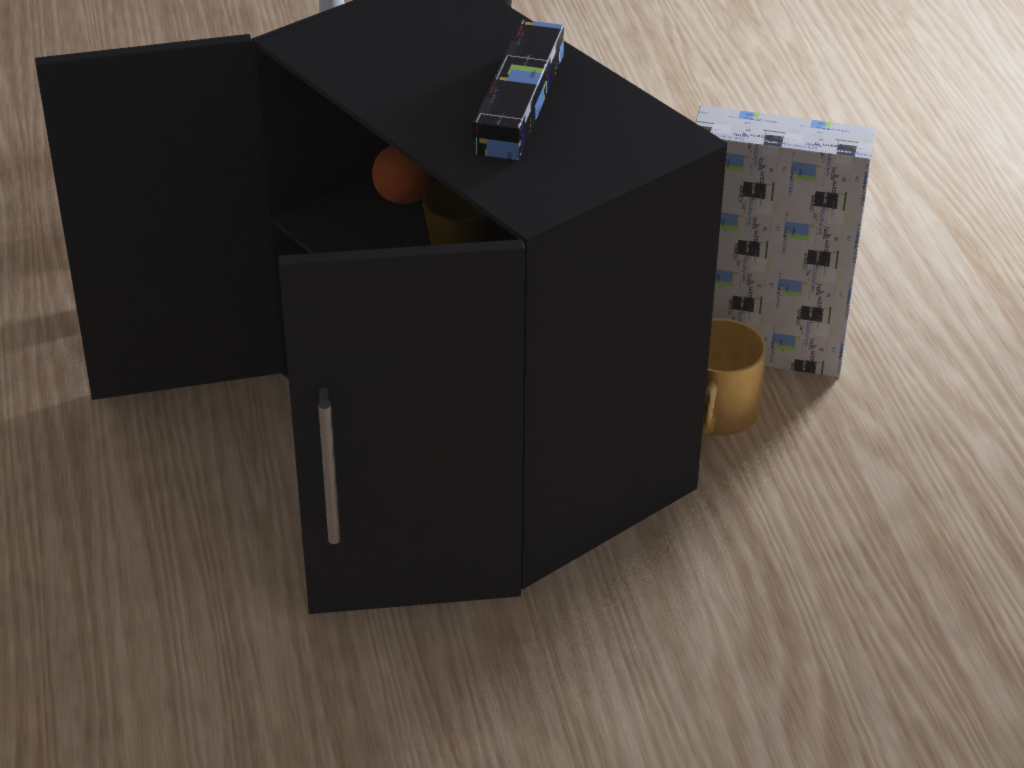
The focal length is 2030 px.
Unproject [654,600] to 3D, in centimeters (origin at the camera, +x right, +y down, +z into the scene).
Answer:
(13.6, 20.7, 193.9)

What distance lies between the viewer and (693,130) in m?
1.811

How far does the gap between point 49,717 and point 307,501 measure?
0.302m

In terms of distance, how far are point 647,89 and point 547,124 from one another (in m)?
0.851

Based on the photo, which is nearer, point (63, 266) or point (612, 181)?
point (612, 181)

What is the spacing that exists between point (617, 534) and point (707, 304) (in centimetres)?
26.0

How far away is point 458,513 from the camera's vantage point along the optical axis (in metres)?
1.858

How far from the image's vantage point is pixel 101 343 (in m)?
2.112

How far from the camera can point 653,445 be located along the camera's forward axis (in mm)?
1966

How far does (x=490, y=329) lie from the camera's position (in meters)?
1.724

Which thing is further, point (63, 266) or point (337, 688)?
point (63, 266)

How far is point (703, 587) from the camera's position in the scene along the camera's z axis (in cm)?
195.2

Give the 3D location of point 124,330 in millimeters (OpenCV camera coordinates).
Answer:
(-403, -56, 2108)

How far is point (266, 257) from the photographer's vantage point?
82.30 inches

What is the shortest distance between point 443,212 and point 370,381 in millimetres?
300

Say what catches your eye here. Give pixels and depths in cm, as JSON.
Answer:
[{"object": "mug", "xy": [736, 387], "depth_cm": 208.1}]

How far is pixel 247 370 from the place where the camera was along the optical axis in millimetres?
2179

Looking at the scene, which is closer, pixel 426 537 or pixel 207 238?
pixel 426 537
